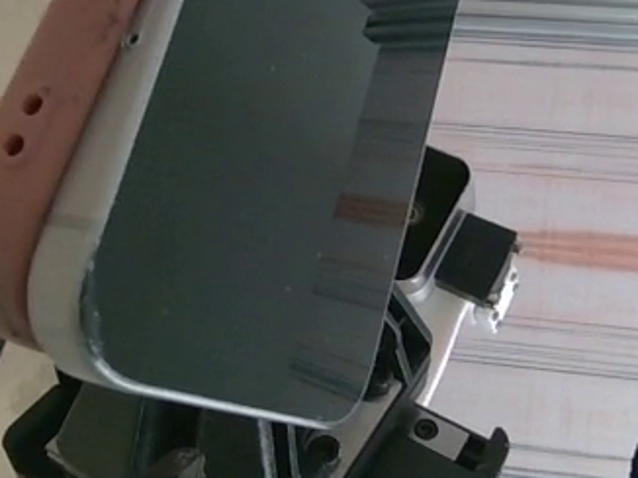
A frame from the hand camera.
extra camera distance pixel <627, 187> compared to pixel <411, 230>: 522 mm
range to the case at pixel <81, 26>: 97 mm
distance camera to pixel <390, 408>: 184 mm
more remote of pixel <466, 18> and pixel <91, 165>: Pixel <466, 18>
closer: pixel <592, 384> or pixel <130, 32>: Pixel <130, 32>
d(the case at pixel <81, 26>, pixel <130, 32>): 7 mm
